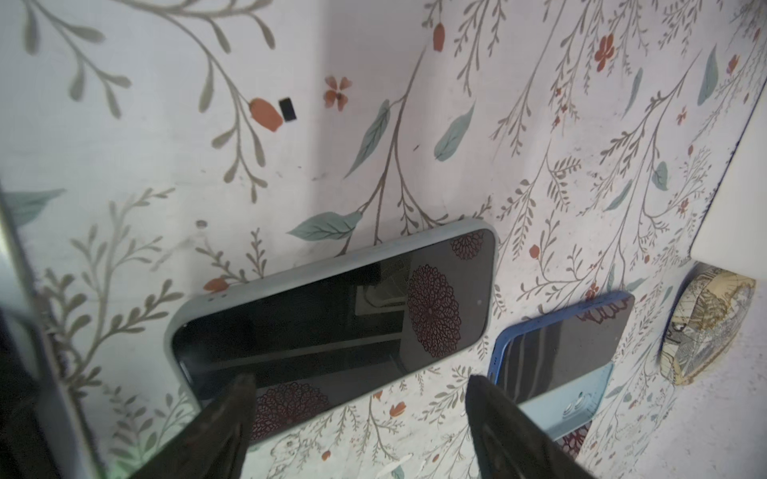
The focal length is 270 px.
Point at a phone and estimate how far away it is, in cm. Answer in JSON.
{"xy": [339, 325], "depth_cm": 11.6}
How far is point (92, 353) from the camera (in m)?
0.10
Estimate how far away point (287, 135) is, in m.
0.09
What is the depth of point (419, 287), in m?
0.12
